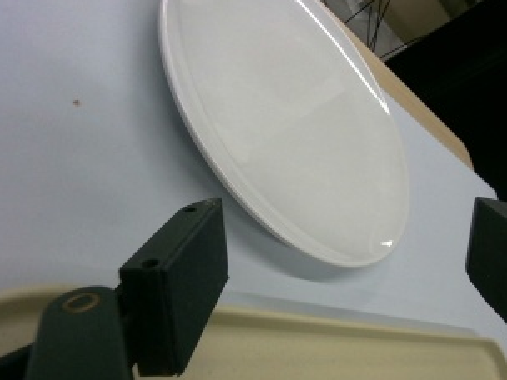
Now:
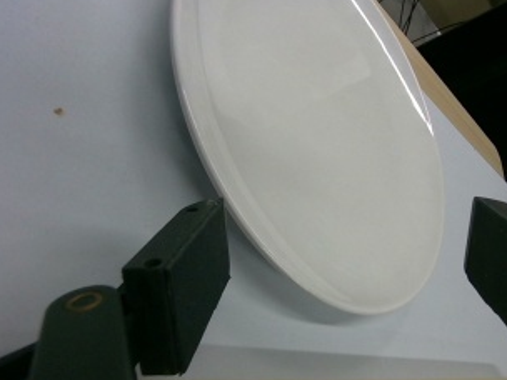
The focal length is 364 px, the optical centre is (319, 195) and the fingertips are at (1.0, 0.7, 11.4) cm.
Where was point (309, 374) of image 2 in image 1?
[300, 320]
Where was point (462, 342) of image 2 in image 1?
[438, 305]
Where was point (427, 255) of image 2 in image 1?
[396, 223]
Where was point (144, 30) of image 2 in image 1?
[137, 39]
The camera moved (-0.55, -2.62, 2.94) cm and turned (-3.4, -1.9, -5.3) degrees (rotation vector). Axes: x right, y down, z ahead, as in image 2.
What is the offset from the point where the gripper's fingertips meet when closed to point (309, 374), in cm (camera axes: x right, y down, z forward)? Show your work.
In image 1: (300, 320)
Lens distortion: small
With the camera's turn undone = (300, 320) rotated by (3.4, 1.9, 5.3) degrees = (302, 294)
Shift in y = 294 - 374 = -80 px
Pixels from centre = 294 - 195 = 99 px
Depth = (focal length * move down - pixels from centre * move ahead) / shift = (364 * (-2.62) - 99 * 2.94) / (-80) = (-953.68 - 291.06) / (-80) = -1244.74 / (-80) = 15.6 cm
Right of the camera = (x - centre x) * depth / focal length = (309 - 319) * 15.6 / 364 = -0.4 cm
Down from the camera = (y - centre y) * depth / focal length = (374 - 195) * 15.6 / 364 = 7.7 cm
Offset = (right, down, depth) - fingertips = (-0.4, 7.7, 15.6) - (1.0, 0.7, 11.4) = (-1.4, 7.0, 4.2) cm
Between the fingers? no
